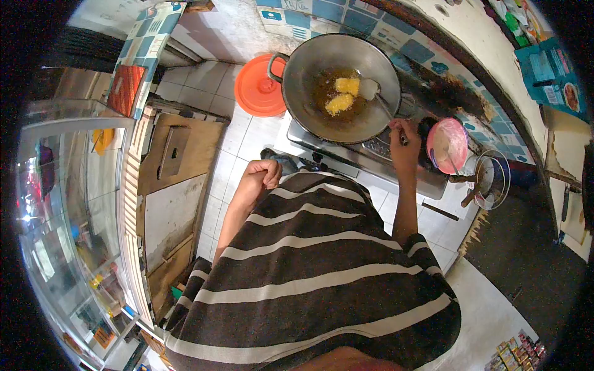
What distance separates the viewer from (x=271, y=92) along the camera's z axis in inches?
36.78

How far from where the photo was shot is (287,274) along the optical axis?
219 millimetres

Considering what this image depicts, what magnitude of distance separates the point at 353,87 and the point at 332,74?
0.286 ft

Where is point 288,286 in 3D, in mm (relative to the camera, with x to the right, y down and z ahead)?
(-23, 117, 203)

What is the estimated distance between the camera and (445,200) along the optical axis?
859mm

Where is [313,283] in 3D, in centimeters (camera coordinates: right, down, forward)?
(0.8, 11.3, 20.4)

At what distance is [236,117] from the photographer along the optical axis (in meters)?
1.322

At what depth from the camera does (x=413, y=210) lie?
0.378 metres

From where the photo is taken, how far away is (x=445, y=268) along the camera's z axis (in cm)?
164.4

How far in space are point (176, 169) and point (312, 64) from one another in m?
0.833

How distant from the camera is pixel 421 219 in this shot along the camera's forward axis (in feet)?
4.608

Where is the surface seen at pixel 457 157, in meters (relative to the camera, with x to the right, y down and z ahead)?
(0.614, -0.123, 0.586)

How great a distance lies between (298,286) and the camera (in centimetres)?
20.2

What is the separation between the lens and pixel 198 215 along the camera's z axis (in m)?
1.353

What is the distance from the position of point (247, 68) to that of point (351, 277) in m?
1.136
